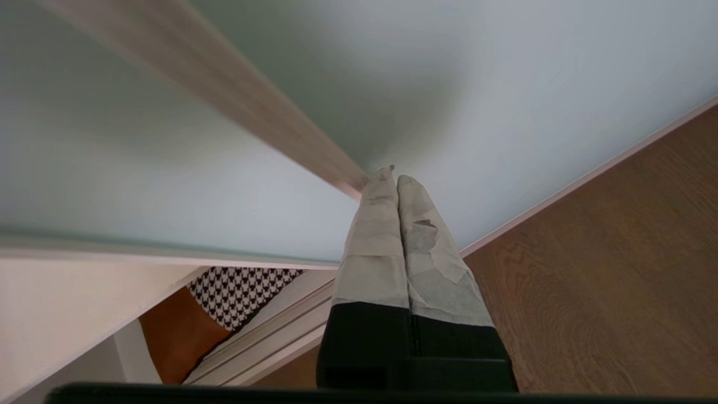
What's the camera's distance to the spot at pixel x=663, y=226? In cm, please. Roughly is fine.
75 centimetres

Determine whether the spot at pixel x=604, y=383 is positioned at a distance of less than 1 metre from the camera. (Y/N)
Y

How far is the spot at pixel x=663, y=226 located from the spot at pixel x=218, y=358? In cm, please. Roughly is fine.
103 centimetres

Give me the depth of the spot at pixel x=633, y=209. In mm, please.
765 millimetres

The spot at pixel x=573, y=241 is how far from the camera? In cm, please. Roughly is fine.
78 centimetres

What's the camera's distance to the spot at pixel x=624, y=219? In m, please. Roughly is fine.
0.76 metres

